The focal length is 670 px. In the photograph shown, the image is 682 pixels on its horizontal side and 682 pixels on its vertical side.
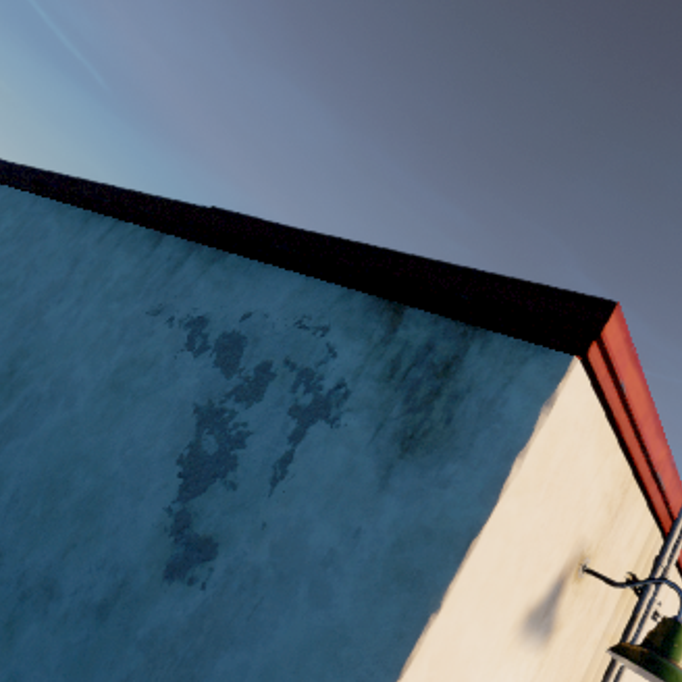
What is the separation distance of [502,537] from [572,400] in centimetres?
66

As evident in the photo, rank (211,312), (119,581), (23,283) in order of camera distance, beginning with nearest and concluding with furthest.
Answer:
(119,581) → (211,312) → (23,283)

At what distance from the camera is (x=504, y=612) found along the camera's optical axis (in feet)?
9.49

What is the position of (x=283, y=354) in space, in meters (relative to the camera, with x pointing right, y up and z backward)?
(-0.30, -0.07, -3.74)

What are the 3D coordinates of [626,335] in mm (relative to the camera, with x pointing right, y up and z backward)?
(1280, 23, -2866)

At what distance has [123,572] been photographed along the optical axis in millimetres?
3426

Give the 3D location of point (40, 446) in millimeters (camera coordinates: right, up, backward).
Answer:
(-1878, -658, -4416)

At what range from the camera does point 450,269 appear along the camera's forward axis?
3.33 metres

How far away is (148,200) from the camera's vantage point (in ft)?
18.0

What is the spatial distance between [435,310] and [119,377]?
2224mm

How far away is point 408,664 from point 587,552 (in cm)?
142

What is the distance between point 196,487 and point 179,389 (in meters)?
0.73

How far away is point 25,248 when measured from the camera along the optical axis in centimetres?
637

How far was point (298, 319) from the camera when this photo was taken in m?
3.85

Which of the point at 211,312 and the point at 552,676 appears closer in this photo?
the point at 552,676

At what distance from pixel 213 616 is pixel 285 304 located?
1.73 m

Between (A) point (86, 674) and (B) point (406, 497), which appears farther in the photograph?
(A) point (86, 674)

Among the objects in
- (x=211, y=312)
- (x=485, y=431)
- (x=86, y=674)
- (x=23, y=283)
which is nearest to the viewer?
(x=485, y=431)

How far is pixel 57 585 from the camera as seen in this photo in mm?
3619

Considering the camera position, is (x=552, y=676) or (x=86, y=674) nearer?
(x=86, y=674)

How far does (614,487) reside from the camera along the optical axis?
3.46m

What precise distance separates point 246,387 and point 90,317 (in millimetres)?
1899

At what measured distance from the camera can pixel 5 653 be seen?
353 cm
